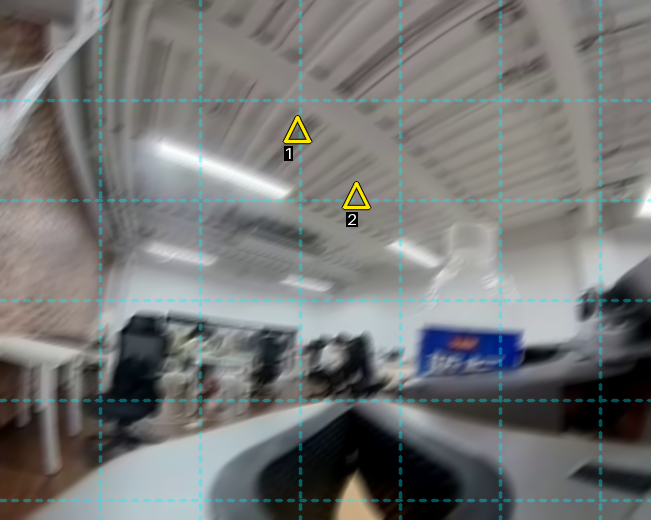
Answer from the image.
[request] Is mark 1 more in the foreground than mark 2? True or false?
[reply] true
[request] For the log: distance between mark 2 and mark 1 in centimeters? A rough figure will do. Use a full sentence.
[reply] The distance from mark 2 to mark 1 is 116 cm.
